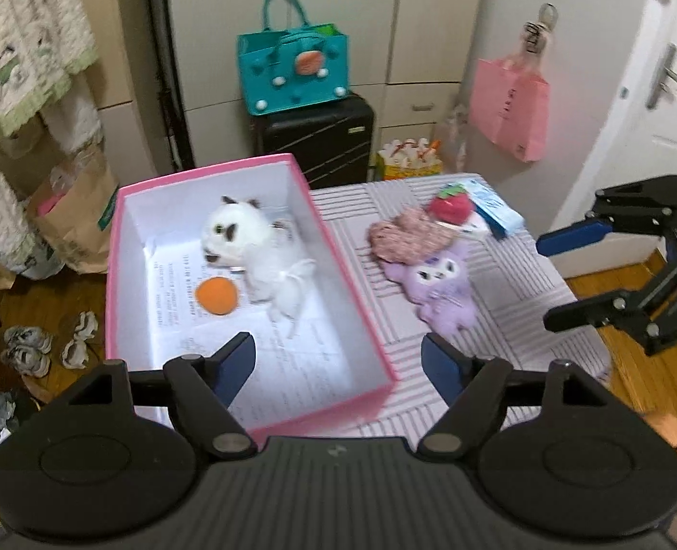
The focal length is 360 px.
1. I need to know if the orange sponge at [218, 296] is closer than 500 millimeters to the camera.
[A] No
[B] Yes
[B] Yes
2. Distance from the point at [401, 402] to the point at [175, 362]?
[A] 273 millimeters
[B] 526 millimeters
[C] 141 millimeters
[A] 273 millimeters
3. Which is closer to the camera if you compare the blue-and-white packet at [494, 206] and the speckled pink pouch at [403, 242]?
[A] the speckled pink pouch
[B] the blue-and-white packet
[A] the speckled pink pouch
